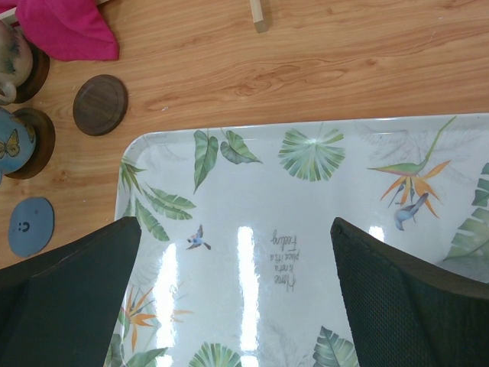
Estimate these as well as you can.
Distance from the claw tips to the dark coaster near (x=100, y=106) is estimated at 388 mm.
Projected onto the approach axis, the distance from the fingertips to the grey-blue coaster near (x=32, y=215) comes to 184 mm.
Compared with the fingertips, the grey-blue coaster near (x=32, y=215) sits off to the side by 301 mm left.
